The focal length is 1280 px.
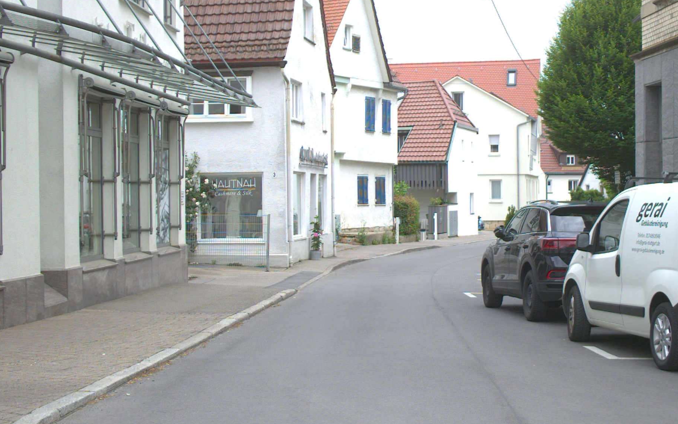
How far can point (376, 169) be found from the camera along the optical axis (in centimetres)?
4928

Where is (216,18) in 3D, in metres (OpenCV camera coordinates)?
(-3.10, -4.83, 32.18)

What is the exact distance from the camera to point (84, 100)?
17.4m

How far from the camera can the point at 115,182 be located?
19332mm

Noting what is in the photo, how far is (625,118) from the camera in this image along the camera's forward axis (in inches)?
1746

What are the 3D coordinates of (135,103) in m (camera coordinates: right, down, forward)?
(-3.22, -1.70, 20.17)

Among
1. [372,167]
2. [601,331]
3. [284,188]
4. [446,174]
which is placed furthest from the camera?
[446,174]

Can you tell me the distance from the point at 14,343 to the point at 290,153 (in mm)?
17932

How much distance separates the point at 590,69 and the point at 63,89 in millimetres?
31409

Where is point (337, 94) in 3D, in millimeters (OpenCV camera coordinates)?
(-36, -3431, 37515)

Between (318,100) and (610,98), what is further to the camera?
(610,98)

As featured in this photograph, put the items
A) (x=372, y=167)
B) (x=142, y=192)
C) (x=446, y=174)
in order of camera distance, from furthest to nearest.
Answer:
(x=446, y=174) → (x=372, y=167) → (x=142, y=192)

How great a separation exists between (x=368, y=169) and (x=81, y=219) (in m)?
31.8

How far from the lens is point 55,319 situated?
52.0 ft

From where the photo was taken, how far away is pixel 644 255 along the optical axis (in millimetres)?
12027

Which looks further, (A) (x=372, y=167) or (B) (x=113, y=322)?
(A) (x=372, y=167)

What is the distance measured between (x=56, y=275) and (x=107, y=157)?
295cm

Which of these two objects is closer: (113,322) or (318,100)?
(113,322)

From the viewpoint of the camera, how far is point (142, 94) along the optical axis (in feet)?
67.0

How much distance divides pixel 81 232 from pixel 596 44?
3179 cm

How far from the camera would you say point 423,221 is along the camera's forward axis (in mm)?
55179

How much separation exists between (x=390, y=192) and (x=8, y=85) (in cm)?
3632

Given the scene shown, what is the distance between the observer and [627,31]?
1786 inches
